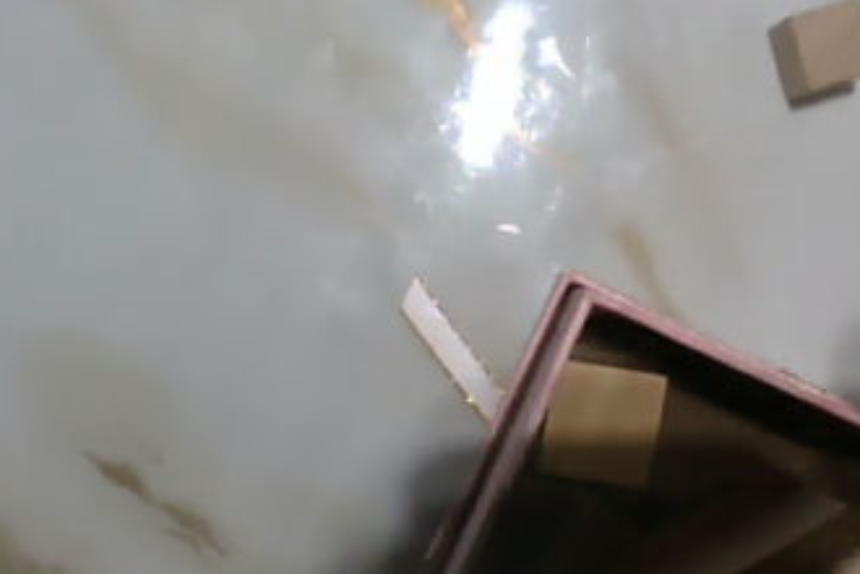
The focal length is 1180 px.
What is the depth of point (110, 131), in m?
0.315
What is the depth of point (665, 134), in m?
0.327
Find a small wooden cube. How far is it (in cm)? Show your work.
Position in the image: (824, 50)
Opposite edges: (811, 10), (835, 93)
Span in the image = sqrt((835 - 811)^2 + (93 - 10)^2) = 86 px
True span ≈ 2.2 cm
Depth = focal length * true span / span in the image = 1180 * 2.2 / 86 = 30.2 cm
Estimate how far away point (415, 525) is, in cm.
33.4
